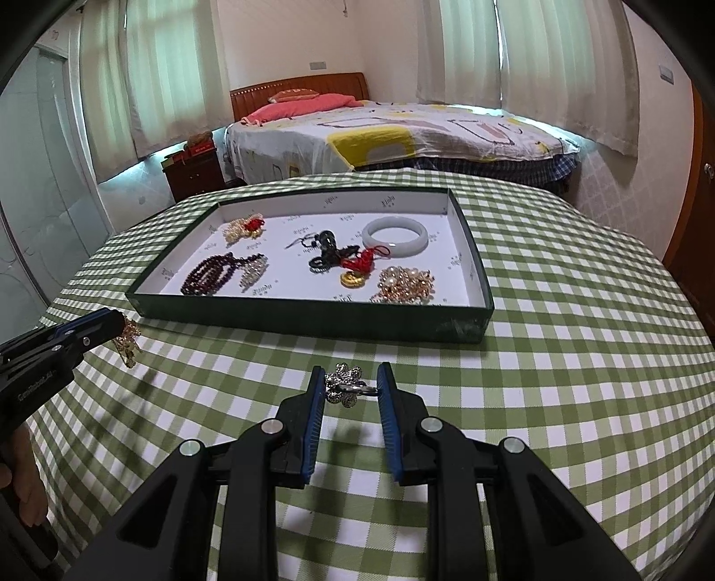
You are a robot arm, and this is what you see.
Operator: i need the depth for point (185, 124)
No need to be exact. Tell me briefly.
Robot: Point (185, 124) sits 161 cm from the camera.
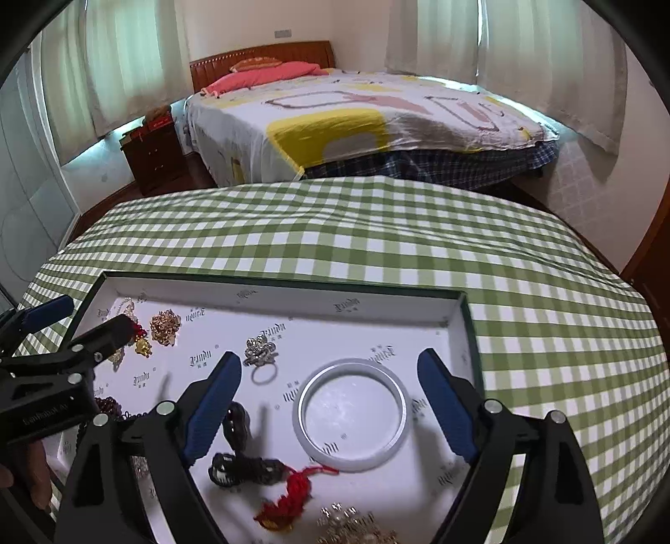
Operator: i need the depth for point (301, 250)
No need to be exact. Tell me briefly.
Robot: Point (301, 250) sits 22 cm from the camera.
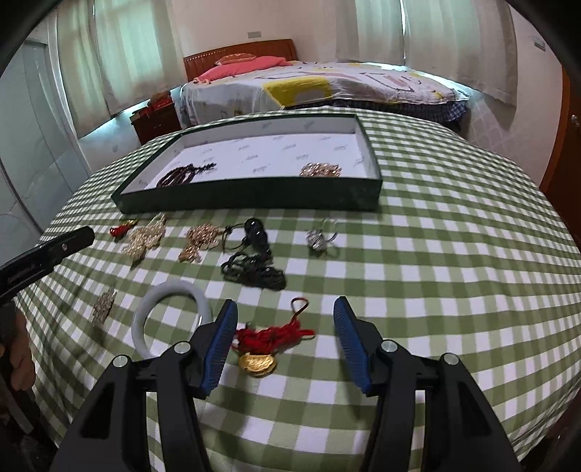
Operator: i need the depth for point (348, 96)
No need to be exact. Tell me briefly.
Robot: Point (348, 96) sits 59 cm from the camera.
